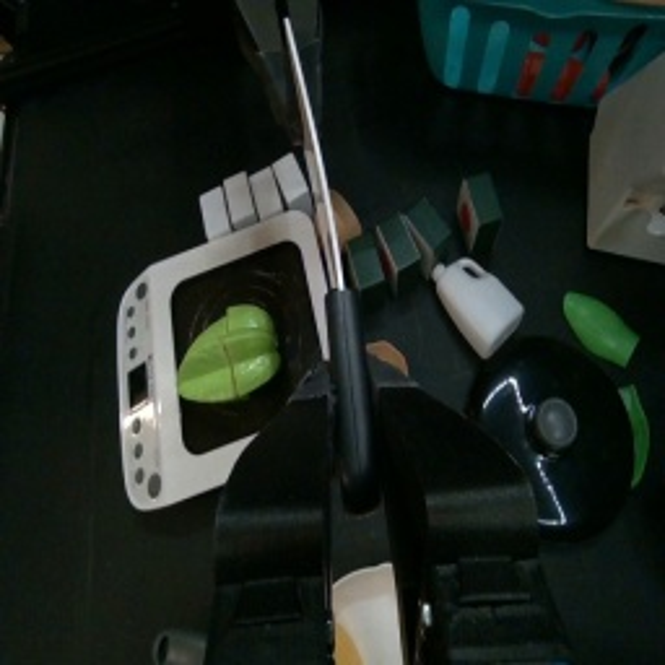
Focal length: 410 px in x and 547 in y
Q1. How far away from the viewer does the fruit near (229,351) sit?
Options: 0.147m | 0.276m
A1. 0.276m

Q2. does the spot at pixel (302,432) sit further than 0.07m away from the lens
Options: Yes | No
A2. Yes

Q3. Which object has the greater depth, the spot at pixel (45,89) or the spot at pixel (9,414)?
Options: the spot at pixel (45,89) | the spot at pixel (9,414)
A3. the spot at pixel (45,89)

Q4. How much distance separates the camera from the spot at pixel (546,248)?
Options: 0.160m | 0.763m | 0.349m | 0.073m
A4. 0.349m

